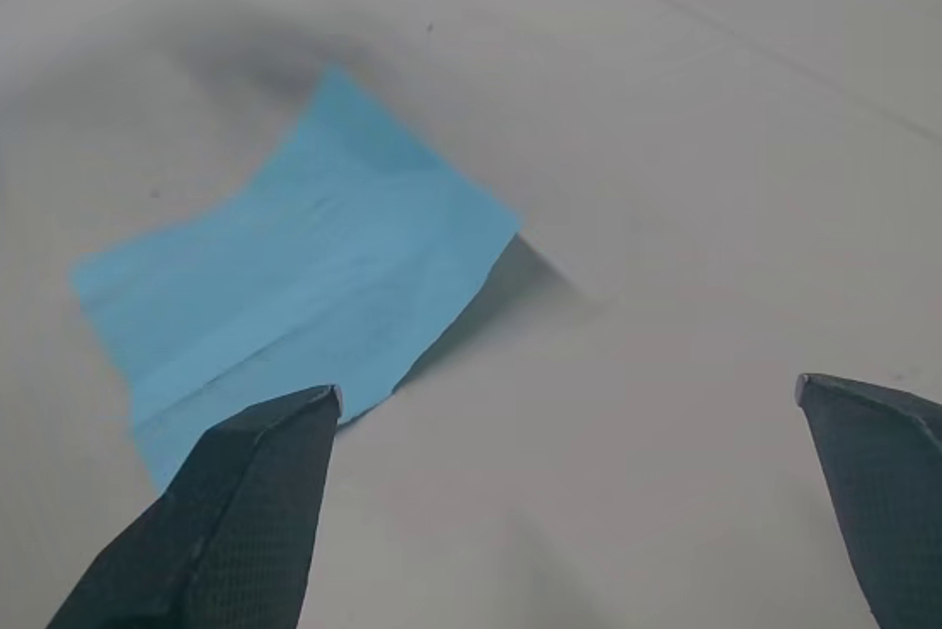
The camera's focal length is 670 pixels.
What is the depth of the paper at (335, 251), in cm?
23.3
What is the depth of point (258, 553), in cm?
7.0
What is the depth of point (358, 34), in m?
0.323
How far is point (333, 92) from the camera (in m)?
0.295
